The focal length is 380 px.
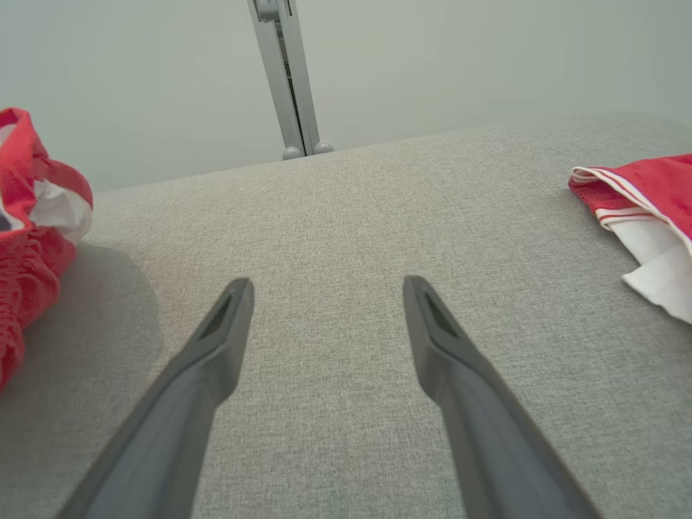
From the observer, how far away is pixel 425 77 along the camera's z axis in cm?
70.4

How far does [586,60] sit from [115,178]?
964 millimetres

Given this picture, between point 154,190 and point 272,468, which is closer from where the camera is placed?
point 272,468

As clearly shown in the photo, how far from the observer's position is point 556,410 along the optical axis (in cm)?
18.0

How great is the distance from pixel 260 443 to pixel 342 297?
0.10 m

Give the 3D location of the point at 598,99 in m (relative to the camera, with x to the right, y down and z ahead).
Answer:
(0.476, -0.303, 0.733)

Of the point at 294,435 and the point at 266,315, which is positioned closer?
the point at 294,435

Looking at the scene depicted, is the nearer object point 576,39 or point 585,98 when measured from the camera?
point 576,39

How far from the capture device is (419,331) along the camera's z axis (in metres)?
0.09

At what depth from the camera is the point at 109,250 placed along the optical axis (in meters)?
0.32

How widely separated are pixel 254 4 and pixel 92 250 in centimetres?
52.0

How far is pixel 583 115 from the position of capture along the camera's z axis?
0.43 meters

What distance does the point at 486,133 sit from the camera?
41.4 centimetres

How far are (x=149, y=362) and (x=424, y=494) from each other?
169mm

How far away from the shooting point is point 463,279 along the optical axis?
0.24 meters

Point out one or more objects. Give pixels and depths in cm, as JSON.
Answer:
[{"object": "metal post", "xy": [285, 67], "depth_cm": 68.8}, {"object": "plain pale wall", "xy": [514, 46], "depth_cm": 67.2}]

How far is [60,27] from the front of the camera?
0.60 meters

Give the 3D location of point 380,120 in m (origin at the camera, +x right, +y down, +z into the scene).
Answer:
(0.068, -0.276, 0.752)
